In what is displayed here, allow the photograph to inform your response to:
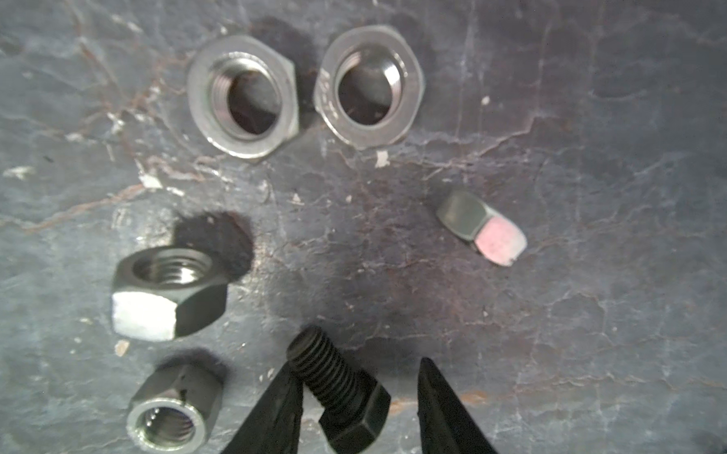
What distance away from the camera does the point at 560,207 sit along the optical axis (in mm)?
88

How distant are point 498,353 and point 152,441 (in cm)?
11.9

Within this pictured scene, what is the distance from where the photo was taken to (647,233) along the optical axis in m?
0.093

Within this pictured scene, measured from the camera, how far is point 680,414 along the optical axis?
0.401ft

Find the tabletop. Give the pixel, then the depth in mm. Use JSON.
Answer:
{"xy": [571, 327], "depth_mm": 103}

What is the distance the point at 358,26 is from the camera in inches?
2.69

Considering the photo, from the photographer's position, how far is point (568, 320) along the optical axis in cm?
10.2

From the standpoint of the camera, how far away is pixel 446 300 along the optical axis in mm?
95

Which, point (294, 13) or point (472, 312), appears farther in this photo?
point (472, 312)

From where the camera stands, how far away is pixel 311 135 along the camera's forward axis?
7.5 cm

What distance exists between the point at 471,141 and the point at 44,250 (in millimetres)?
126

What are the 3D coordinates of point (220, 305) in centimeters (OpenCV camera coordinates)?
(-3.8, 2.0, 7.4)

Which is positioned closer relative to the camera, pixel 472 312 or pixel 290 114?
pixel 290 114

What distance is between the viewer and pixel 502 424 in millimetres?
115

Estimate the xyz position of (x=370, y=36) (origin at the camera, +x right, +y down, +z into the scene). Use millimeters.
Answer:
(2, -38, 59)

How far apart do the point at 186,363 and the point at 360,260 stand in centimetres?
6.8

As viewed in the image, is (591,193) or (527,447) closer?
(591,193)

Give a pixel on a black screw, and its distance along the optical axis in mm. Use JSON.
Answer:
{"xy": [343, 395], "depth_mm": 84}

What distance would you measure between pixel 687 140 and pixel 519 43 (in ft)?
0.205
